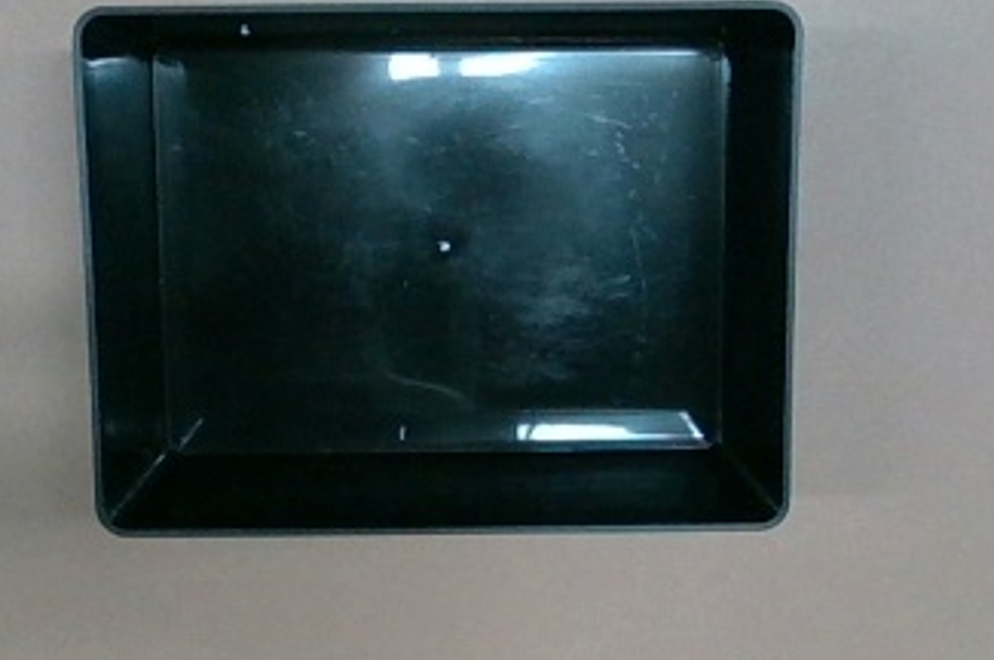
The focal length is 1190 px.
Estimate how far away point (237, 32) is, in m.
0.573
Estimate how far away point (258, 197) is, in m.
0.631
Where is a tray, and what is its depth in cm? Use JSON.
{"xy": [435, 270], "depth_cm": 63.6}
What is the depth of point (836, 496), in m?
0.651
